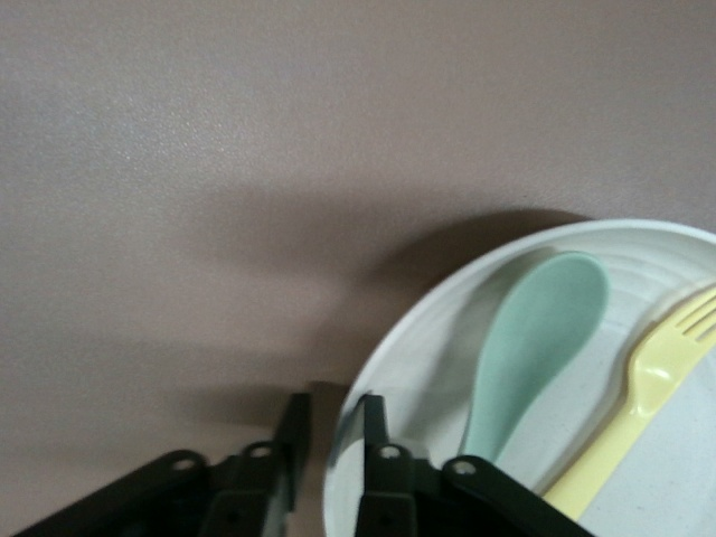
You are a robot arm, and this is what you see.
Along whichever side is longest, how long is the spoon near x=548, y=316? A rough figure will do.
Best guess, 73 millimetres.
How far off is the plate near x=660, y=495 from the spoon near x=548, y=316? A rough figure will do.
The distance is about 115 millimetres.
